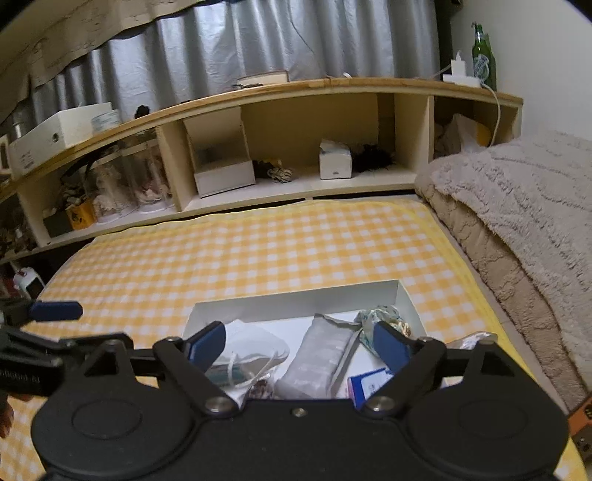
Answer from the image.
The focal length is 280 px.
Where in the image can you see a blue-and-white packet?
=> 370,384
